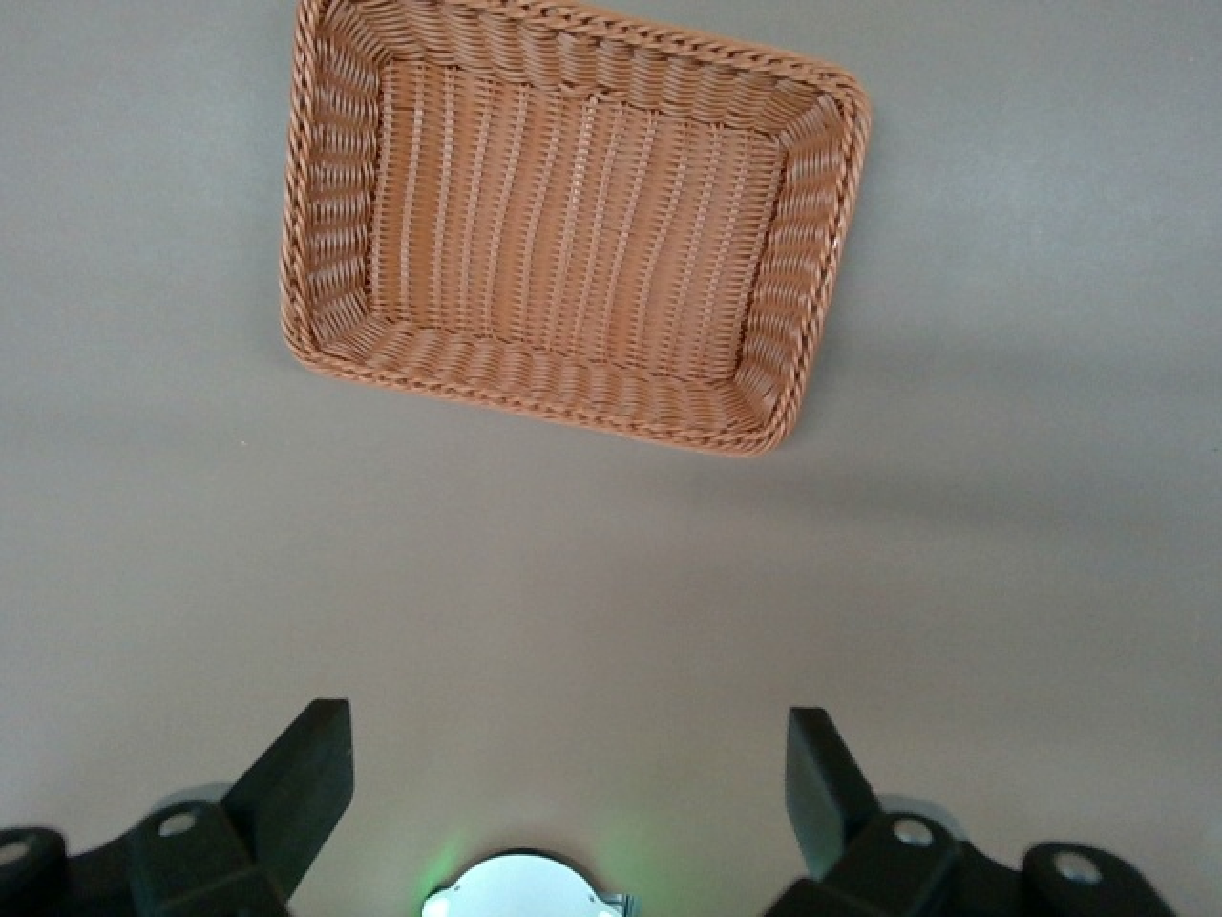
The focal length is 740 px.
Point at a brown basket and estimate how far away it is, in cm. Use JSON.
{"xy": [566, 211], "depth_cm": 51.0}
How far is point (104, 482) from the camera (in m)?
0.576
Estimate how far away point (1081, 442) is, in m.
0.563
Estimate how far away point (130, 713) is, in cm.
63.8
